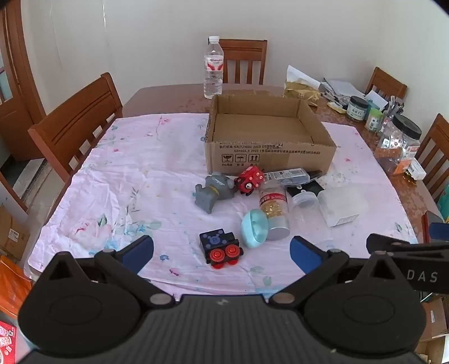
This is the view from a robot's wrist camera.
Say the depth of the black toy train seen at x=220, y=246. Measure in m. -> 0.28 metres
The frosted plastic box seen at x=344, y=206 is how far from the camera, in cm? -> 31 centimetres
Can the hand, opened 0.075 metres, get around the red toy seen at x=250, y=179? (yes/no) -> yes
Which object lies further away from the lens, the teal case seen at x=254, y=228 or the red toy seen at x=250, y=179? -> the red toy
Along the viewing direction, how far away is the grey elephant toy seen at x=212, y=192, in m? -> 0.33 metres
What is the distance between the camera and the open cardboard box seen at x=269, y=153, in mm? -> 370 millimetres
